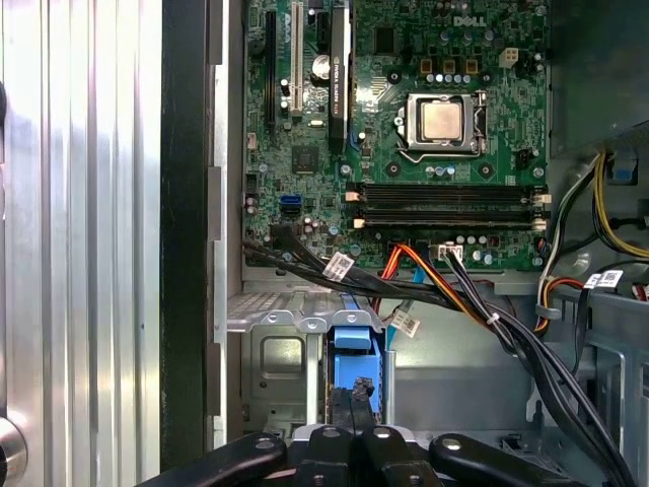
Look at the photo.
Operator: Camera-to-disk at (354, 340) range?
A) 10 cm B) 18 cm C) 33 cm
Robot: B
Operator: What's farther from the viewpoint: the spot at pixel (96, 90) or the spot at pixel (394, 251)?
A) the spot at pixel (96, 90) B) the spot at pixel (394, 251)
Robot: A
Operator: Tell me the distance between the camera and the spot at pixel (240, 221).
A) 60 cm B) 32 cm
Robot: B
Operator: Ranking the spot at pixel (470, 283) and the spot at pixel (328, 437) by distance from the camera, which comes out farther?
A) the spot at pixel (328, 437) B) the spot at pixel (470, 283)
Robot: B
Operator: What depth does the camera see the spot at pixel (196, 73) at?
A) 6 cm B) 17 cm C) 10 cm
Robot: B
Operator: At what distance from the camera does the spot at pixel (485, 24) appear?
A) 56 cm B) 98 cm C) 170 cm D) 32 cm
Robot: D
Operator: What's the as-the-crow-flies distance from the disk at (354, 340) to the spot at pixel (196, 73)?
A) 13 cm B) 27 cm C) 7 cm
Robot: A
